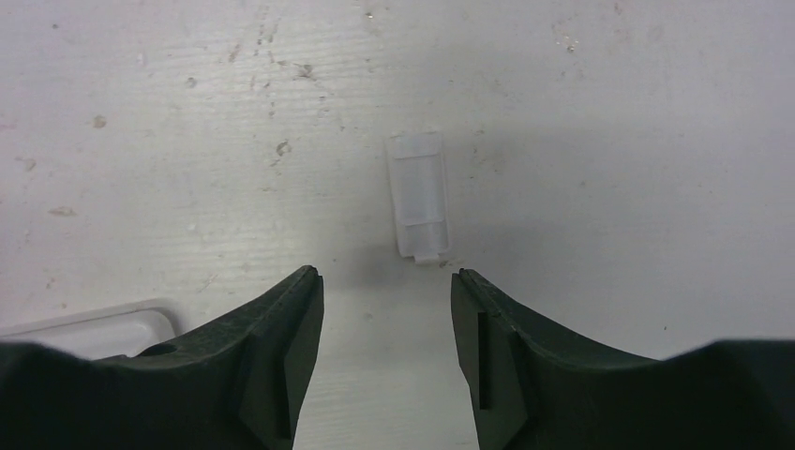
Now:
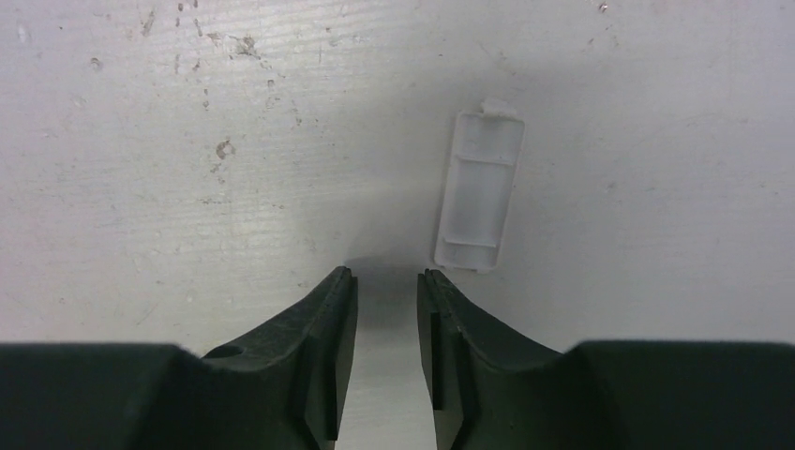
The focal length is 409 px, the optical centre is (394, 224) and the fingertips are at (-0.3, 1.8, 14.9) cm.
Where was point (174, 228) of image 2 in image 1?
[237, 210]
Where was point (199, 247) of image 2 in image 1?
[255, 227]
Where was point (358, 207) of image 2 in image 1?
[384, 196]
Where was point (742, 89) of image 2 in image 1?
[678, 111]
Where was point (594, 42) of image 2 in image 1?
[566, 74]
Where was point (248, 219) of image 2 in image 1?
[297, 205]
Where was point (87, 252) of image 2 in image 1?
[166, 229]
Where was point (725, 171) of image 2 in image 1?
[669, 173]
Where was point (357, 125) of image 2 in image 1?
[386, 132]
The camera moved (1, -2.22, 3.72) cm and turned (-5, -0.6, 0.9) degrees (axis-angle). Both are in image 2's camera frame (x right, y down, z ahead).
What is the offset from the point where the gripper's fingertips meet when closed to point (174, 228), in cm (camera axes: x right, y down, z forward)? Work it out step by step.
Match in image 1: (237, 210)
Lens distortion: small
With the camera's turn undone = (237, 210) rotated by (5, 0.6, -0.9) degrees = (240, 177)
Disparity in x = 240 - 174 = 66 px
Pixels from centre = 240 - 394 = -154 px
Depth = (focal length * move right - pixels from centre * move ahead) / disparity = (409 * 1 - (-154) * 3.72) / 66 = (409 - (-572.88)) / 66 = 981.88 / 66 = 14.9 cm
Right of the camera = (x - centre x) * depth / focal length = (174 - 394) * 14.9 / 409 = -8.0 cm
Down from the camera = (y - centre y) * depth / focal length = (228 - 224) * 14.9 / 409 = 0.1 cm
Offset = (right, down, depth) - fingertips = (-8.0, 0.1, 14.9) - (-0.3, 1.8, 14.9) = (-7.7, -1.7, 0.0) cm
Between the fingers? no
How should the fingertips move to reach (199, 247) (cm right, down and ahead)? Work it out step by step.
Match in image 1: (255, 227)
Lens distortion: small
With the camera's turn undone = (255, 227) rotated by (5, 0.6, -0.9) degrees = (259, 193)
Disparity in x = 259 - 199 = 60 px
Pixels from centre = 259 - 394 = -135 px
Depth = (focal length * move right - pixels from centre * move ahead) / disparity = (409 * 1 - (-135) * 3.72) / 60 = (409 - (-502.2)) / 60 = 911.2 / 60 = 15.2 cm
Right of the camera = (x - centre x) * depth / focal length = (199 - 394) * 15.2 / 409 = -7.2 cm
Down from the camera = (y - centre y) * depth / focal length = (247 - 224) * 15.2 / 409 = 0.9 cm
Offset = (right, down, depth) - fingertips = (-7.2, 0.9, 15.2) - (-0.3, 1.8, 14.9) = (-6.9, -0.9, 0.3) cm
Between the fingers? no
